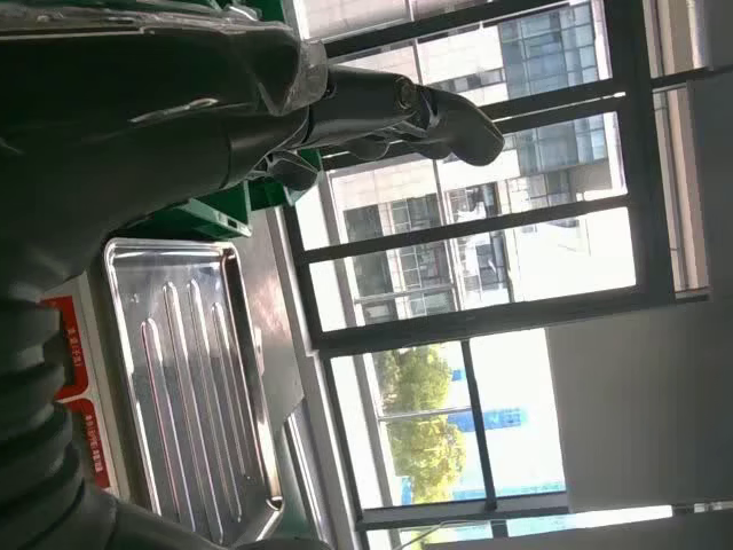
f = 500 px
### Tell me how far it is between the surface at 710,327 and the surface at 661,169. No need to be exact. Use a full sentence.
distance from the surface at 710,327 to the surface at 661,169 is roughly 2 feet

### distance the surface at 630,25 and the surface at 475,281
No need to be exact. Use a full sentence.
The real-world distance between the surface at 630,25 and the surface at 475,281 is approximately 4 feet.

### Give me the range from the camera to the surface at 676,487. No need to be exact. Use a full sentence.
Along the camera's viewing axis, the surface at 676,487 is 7 feet out.

### what depth is the surface at 630,25 at
No need to be exact. Use a full sentence.
Looking through the camera, the surface at 630,25 is about 6 feet away.

